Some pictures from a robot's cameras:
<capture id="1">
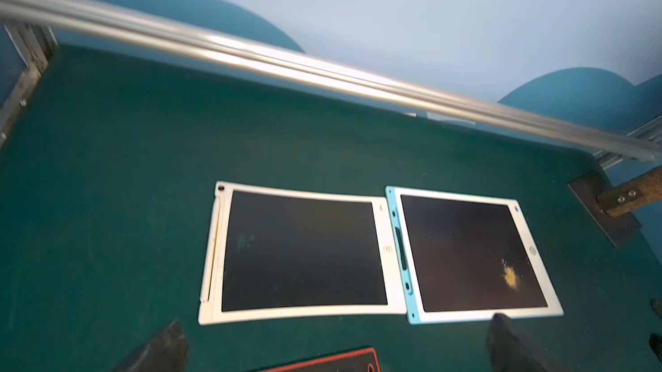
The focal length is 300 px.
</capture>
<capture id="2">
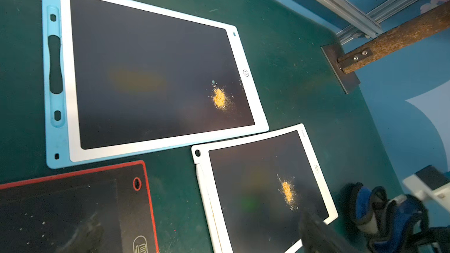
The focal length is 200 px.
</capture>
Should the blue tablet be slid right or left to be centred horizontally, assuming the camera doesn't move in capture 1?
Left
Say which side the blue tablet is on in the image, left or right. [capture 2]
Left
